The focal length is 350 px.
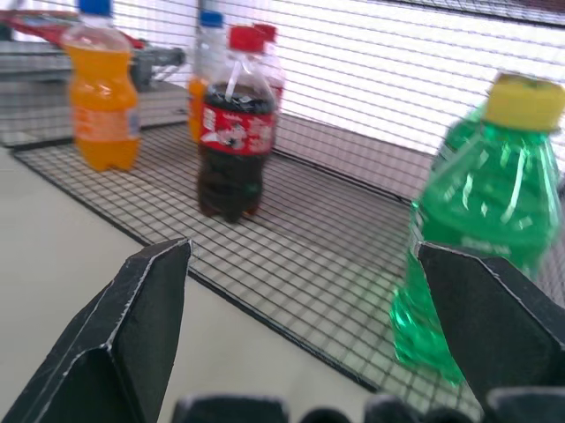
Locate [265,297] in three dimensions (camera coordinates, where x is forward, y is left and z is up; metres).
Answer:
(0.235, 0.009, -0.058)

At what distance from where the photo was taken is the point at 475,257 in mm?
78

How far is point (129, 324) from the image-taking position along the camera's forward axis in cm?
6.2

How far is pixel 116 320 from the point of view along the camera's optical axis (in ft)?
0.20

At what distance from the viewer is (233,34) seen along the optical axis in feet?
0.89

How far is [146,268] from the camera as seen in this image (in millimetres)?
73

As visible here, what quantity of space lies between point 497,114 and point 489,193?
0.113ft

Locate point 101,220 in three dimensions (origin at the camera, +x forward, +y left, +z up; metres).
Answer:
(0.286, 0.146, -0.008)

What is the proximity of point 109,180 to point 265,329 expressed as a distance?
23.1cm

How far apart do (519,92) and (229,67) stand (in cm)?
20.1

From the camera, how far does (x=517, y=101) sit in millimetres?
145

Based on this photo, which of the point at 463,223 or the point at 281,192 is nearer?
the point at 463,223

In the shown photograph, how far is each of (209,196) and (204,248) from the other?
5.0 centimetres

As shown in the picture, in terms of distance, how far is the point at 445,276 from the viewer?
0.09m

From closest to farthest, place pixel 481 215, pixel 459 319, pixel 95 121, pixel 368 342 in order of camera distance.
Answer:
pixel 459 319
pixel 481 215
pixel 368 342
pixel 95 121

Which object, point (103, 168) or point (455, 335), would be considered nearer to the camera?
point (455, 335)

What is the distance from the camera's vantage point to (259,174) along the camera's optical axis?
1.045 ft

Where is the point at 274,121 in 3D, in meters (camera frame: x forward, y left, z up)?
(0.304, 0.004, 0.079)

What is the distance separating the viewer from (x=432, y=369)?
0.669 ft

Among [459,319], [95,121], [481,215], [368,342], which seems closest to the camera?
[459,319]

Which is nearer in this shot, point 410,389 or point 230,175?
point 410,389

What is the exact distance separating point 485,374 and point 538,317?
20 mm

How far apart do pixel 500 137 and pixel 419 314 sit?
99 millimetres
